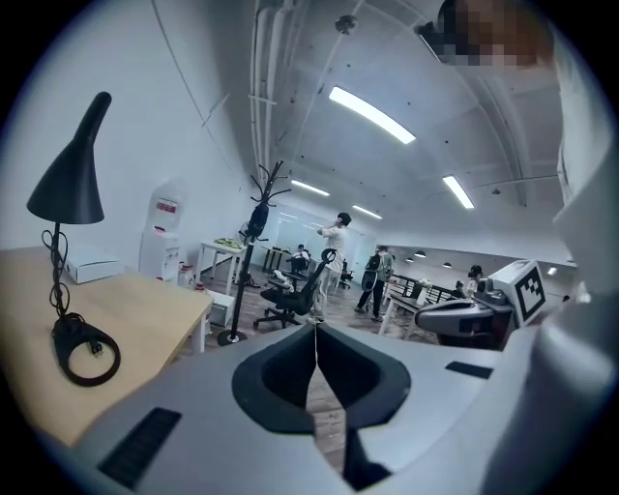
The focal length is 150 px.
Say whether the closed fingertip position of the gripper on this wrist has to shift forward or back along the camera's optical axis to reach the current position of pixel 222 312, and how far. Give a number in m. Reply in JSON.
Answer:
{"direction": "forward", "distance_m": 1.210}

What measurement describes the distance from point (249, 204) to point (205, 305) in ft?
16.43

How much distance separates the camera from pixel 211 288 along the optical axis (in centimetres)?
210.8

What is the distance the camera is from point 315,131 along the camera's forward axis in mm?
2874

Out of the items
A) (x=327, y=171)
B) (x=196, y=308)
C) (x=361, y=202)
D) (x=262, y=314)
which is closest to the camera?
(x=196, y=308)

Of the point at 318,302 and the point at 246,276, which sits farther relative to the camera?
the point at 318,302

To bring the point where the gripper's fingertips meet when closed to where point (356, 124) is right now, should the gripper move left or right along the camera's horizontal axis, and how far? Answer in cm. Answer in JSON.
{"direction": "right", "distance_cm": 89.1}

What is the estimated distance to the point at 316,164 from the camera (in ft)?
14.38

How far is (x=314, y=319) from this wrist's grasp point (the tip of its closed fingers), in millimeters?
2324

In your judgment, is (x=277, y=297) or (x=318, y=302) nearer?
(x=277, y=297)

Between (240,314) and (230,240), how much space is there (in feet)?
4.01

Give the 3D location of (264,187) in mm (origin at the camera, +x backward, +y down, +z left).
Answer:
(-4695, -2202, 1643)

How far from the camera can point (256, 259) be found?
4.83m

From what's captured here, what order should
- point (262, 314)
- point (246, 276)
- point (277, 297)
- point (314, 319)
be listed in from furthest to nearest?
point (314, 319) > point (262, 314) > point (277, 297) > point (246, 276)

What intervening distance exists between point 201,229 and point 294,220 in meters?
3.28

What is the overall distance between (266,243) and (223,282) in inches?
101.62

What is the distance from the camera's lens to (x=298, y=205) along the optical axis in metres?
5.04

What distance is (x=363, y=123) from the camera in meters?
2.26

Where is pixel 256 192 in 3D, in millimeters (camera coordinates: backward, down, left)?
(-4853, -2070, 1977)

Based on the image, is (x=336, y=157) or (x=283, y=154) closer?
(x=336, y=157)

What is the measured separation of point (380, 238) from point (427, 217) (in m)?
1.84

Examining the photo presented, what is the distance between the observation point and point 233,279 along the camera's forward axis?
2756mm

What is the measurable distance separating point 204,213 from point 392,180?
15.481 feet

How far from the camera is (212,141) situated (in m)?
1.47

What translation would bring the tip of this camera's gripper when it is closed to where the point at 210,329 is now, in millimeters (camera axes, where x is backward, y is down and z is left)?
(-1108, 761, 1054)

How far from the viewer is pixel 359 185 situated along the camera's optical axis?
4801mm

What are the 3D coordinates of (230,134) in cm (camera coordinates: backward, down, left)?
(-184.1, -190.3, 133.3)
